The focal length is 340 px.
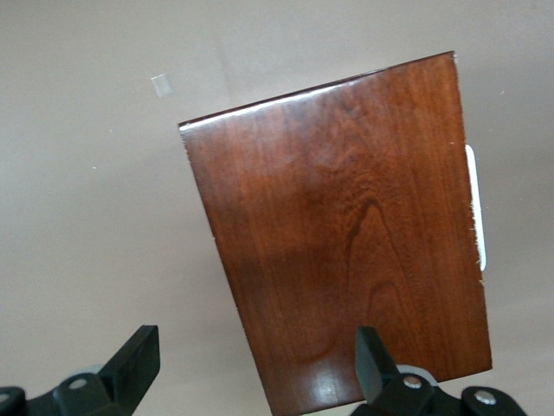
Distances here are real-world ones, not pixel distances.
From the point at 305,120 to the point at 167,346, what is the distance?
48.5 centimetres

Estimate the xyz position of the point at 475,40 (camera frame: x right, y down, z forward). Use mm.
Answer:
(286, -250, 485)

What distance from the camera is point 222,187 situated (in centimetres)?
31.9

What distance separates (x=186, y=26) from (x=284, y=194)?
0.32 m

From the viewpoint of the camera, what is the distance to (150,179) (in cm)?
52.4

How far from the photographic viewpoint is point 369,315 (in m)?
0.35

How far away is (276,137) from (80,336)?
20.81 inches

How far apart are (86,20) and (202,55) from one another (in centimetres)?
16.6

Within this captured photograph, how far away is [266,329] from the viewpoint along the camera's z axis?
35.6cm

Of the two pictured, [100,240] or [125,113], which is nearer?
[125,113]

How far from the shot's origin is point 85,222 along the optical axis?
538mm

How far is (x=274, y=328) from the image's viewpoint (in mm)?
356

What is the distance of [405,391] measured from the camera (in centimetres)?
10.1

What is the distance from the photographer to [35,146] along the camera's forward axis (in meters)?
0.51

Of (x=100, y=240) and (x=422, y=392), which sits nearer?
(x=422, y=392)

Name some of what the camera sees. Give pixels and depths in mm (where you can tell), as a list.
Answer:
- box (347, 234): 333 mm
- handle (474, 208)

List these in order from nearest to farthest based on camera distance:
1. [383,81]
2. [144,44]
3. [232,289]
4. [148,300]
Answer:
[383,81]
[232,289]
[144,44]
[148,300]

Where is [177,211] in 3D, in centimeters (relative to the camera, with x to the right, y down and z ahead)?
(-16.3, 0.0, 53.7)
